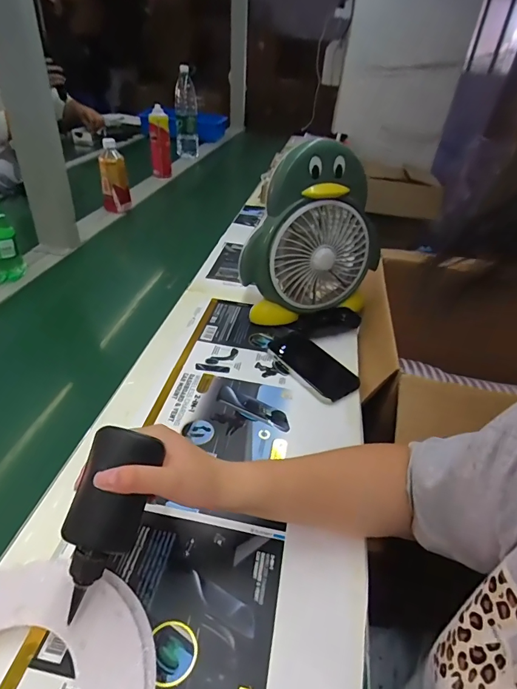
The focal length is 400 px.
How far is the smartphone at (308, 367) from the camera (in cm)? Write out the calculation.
Edges: (276, 337), (349, 394)
Physical size across the line of sight ~ 14.4 cm
Size in pixels = sqrt((349 - 276)**2 + (394 - 337)**2) = 93 px
Depth = focal length * physical size / size in pixels = 400 * 14.4 / 93 = 61.9 cm
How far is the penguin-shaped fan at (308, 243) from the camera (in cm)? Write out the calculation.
Edges: (312, 139), (311, 314)
Physical size across the line of sight ~ 30.1 cm
Size in pixels = sqrt((312 - 311)**2 + (314 - 139)**2) = 175 px
Depth = focal length * physical size / size in pixels = 400 * 30.1 / 175 = 68.8 cm
